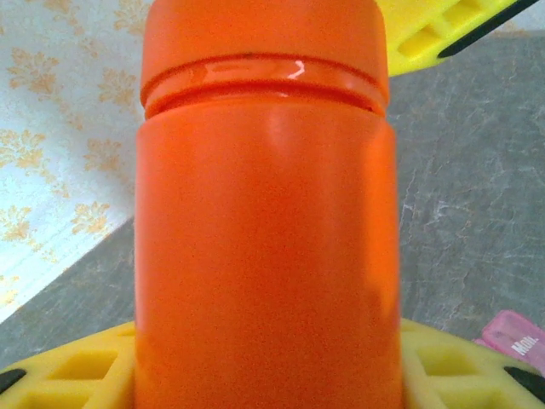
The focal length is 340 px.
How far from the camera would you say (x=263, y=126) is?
50 mm

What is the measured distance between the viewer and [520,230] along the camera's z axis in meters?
0.275

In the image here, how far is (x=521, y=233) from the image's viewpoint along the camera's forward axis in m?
0.273

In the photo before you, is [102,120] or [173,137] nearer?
[173,137]

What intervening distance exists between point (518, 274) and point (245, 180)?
0.284 meters

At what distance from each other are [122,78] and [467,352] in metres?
0.501

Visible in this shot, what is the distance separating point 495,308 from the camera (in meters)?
0.240

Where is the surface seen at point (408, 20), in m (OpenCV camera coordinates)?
(0.036, -0.048, 0.086)

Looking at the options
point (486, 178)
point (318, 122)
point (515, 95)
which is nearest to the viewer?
point (318, 122)

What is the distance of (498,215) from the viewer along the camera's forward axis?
292 millimetres

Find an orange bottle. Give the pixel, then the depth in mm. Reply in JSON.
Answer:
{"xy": [264, 231], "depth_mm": 50}

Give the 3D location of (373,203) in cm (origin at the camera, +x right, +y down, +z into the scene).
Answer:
(1.8, 0.0, 5.6)

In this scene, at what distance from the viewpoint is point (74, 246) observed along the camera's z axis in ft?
1.566

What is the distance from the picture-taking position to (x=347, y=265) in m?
0.053

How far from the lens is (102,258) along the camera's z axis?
46.4cm

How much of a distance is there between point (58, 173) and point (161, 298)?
18.36 inches

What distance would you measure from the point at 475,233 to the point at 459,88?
253 millimetres

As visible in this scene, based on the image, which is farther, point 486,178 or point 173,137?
point 486,178
